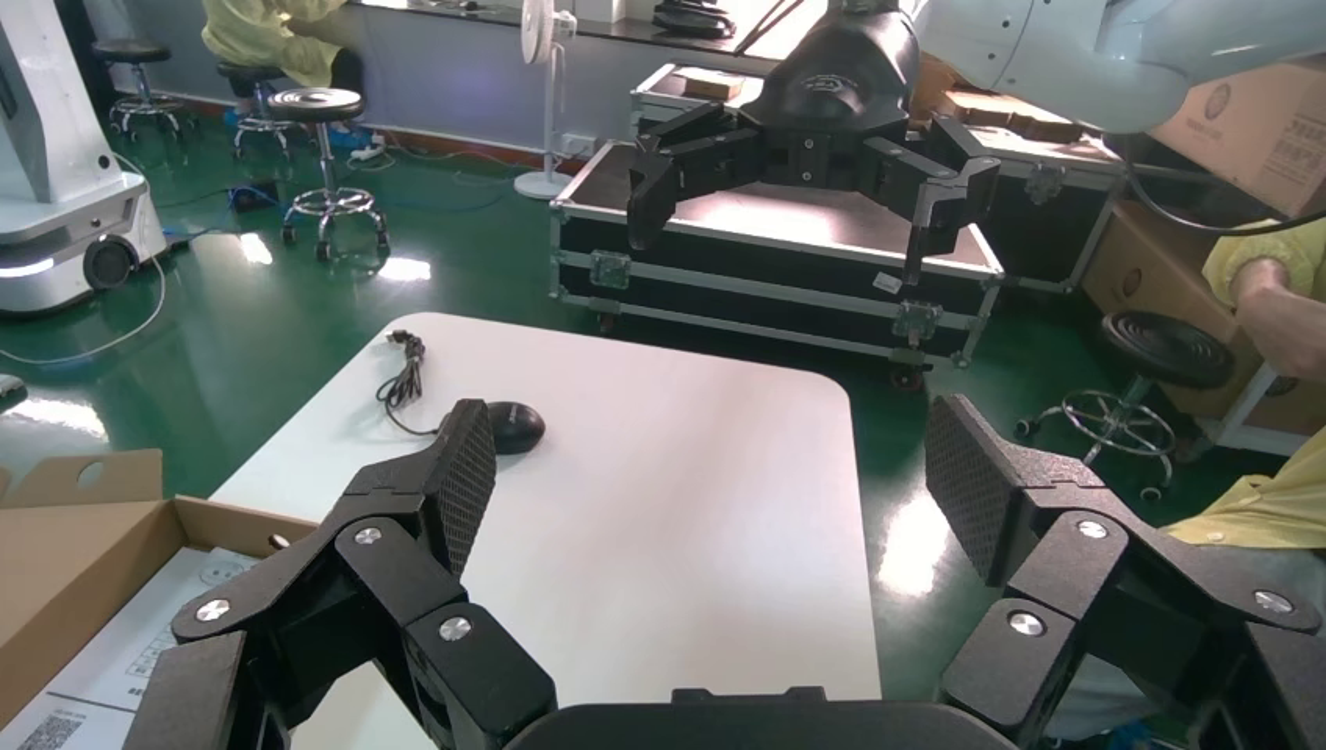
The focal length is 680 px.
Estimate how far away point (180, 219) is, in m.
2.843
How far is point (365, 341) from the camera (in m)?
2.225
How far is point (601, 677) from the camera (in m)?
0.494
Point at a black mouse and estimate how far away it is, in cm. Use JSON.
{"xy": [510, 424], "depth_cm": 67.3}
